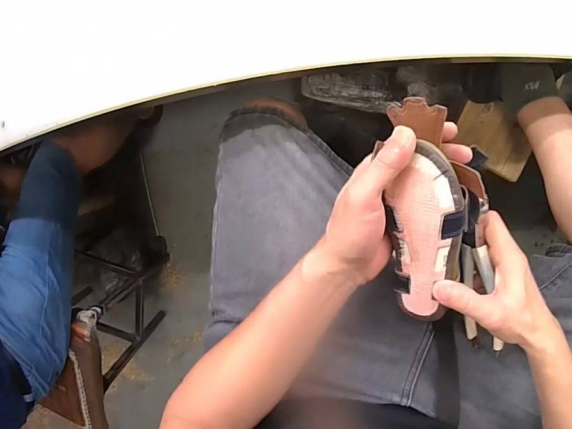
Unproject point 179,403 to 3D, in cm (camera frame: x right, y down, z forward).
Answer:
(-10.8, 16.9, 32.8)

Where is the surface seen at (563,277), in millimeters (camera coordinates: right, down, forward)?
(314, 74, 367)

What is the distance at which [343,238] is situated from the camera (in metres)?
0.291

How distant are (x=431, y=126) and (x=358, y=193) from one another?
3.14 inches

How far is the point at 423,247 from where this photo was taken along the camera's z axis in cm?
29.9

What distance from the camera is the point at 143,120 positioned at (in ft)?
3.731

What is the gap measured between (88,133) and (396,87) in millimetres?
760

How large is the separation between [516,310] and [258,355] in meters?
0.221

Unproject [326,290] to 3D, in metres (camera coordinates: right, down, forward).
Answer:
(0.032, 0.060, 0.308)

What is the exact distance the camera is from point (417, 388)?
0.353 meters

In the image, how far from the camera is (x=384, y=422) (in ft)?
1.052

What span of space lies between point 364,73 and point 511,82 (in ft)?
1.720

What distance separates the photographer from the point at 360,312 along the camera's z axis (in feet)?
1.347

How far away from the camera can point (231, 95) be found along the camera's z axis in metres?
1.160

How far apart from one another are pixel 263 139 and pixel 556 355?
381 mm

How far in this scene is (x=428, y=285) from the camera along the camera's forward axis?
31.4 centimetres

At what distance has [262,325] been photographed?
1.052ft
